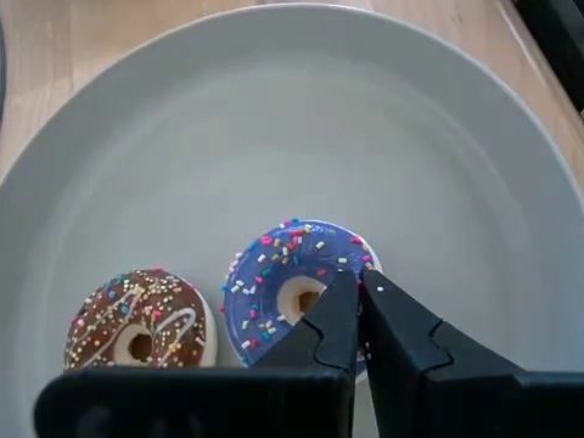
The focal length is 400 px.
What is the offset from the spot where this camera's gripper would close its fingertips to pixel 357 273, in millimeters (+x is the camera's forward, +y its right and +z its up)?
(8, 4, 4)

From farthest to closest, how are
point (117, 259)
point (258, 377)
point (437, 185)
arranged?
point (117, 259), point (437, 185), point (258, 377)

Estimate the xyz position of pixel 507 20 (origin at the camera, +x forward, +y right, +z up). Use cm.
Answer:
(15.7, 8.9, 8.2)

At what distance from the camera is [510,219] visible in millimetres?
115

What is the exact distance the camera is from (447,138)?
0.131m

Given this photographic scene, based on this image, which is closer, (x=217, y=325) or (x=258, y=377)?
(x=258, y=377)

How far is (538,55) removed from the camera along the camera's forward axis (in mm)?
149

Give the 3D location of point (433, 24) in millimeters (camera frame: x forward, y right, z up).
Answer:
(165, 60, 83)

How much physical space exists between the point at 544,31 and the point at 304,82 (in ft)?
0.316

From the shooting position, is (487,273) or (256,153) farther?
(256,153)

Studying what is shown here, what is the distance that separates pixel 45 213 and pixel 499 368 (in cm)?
16.7

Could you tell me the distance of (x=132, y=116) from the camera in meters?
0.167

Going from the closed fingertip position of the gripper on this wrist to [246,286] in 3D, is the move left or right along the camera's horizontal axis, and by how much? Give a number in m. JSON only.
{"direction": "left", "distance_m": 0.029}

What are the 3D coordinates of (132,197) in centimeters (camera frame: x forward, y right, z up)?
(16.2, -6.4, 0.9)

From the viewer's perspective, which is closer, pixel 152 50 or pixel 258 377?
pixel 258 377

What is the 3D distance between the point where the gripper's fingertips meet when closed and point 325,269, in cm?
1.3

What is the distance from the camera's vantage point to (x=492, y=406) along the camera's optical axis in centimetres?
3.5

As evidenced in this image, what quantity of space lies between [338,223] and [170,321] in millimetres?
65

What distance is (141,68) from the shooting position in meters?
0.161

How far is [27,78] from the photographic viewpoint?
0.666 ft

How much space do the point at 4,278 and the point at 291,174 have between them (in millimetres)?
114

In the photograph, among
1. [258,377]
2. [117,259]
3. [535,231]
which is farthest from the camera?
[117,259]

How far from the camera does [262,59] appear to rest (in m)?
0.160

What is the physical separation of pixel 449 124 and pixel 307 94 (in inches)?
2.27

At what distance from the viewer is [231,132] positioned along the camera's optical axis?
162 millimetres

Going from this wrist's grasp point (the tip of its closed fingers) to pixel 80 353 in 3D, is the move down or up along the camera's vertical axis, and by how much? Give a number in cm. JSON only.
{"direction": "down", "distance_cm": 2.3}

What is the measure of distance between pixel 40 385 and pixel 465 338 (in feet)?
0.475
